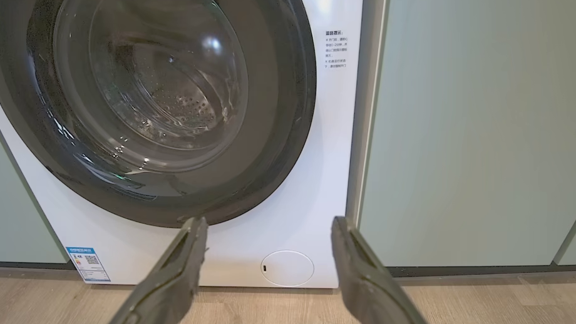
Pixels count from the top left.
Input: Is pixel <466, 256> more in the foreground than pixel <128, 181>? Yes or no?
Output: No
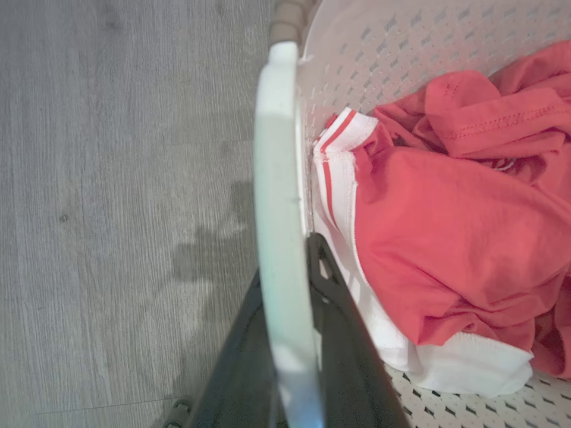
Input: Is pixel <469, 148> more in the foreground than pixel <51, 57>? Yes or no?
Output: Yes
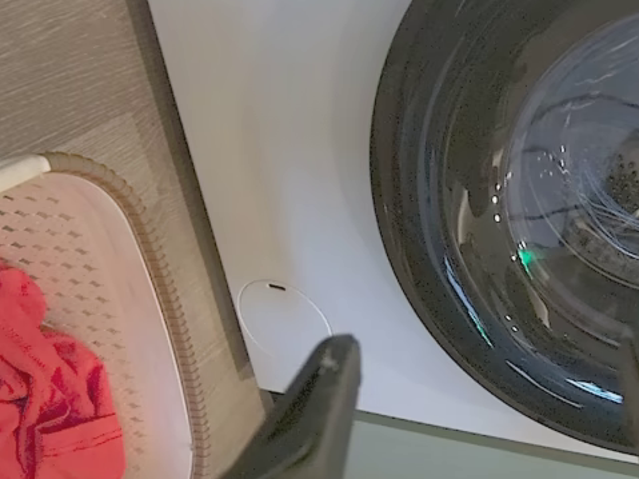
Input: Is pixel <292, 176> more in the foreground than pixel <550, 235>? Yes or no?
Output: No
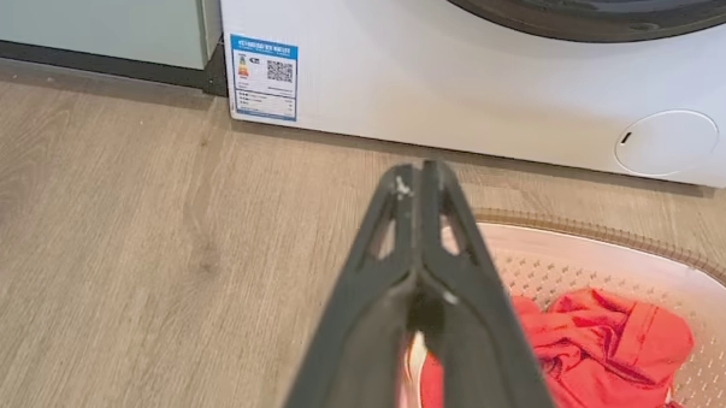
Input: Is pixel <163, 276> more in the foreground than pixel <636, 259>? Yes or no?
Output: No
